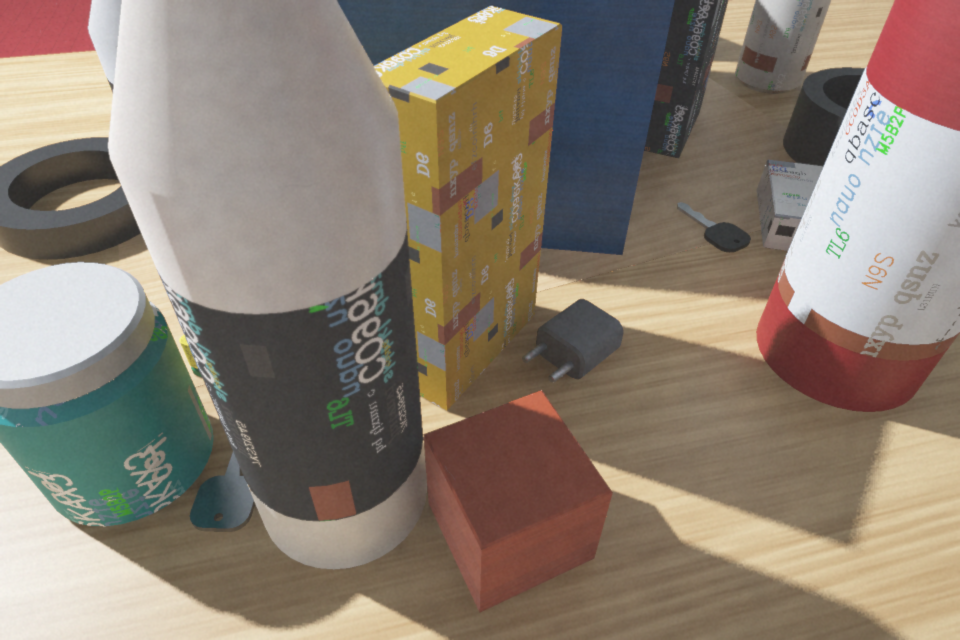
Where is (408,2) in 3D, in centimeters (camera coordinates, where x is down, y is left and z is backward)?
(-16.5, 3.7, -34.6)

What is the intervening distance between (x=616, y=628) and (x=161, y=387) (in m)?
0.208

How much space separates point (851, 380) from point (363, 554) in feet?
0.827

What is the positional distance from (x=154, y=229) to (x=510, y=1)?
0.241m

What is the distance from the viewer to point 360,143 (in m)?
0.166

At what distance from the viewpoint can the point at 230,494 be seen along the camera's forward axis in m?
0.306

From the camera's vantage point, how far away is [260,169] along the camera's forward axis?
0.504 ft

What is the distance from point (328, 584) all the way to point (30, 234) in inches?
12.00

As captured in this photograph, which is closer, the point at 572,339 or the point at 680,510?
the point at 680,510

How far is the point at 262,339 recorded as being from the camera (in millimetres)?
187

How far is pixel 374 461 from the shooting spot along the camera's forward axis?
243 millimetres

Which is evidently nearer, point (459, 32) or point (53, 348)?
point (53, 348)

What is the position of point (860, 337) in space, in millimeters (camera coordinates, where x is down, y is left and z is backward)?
(8, -182, -319)

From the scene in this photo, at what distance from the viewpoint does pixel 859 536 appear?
298mm

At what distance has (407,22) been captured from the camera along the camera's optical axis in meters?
0.354

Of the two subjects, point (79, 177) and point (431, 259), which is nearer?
point (431, 259)

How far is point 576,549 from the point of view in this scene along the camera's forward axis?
0.272 meters
